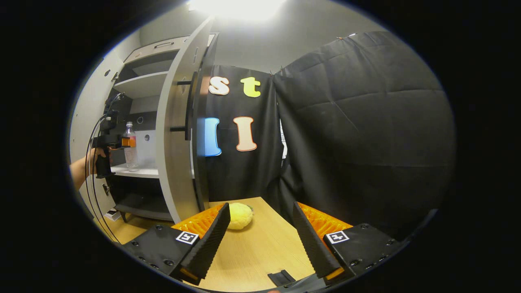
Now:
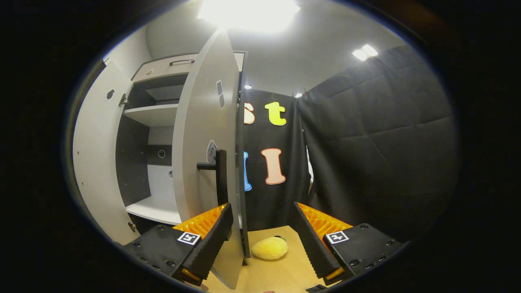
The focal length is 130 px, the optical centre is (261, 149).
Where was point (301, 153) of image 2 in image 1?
[274, 123]
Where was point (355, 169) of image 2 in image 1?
[324, 136]
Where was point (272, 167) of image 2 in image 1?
[244, 134]
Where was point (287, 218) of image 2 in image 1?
[260, 189]
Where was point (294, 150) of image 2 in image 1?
[267, 120]
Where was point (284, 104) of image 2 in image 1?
[259, 79]
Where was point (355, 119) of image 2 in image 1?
[324, 88]
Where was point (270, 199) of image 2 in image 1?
[241, 166]
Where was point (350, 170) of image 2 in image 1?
[319, 137]
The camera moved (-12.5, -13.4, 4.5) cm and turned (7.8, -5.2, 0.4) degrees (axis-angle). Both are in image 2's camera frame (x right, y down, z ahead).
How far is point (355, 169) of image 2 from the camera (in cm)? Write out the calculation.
In image 1: (324, 136)
Lens distortion: too large to triangulate
Depth: about 60.3 cm
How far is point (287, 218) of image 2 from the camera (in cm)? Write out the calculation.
In image 1: (260, 189)
Lens distortion: too large to triangulate
Depth: about 86.3 cm
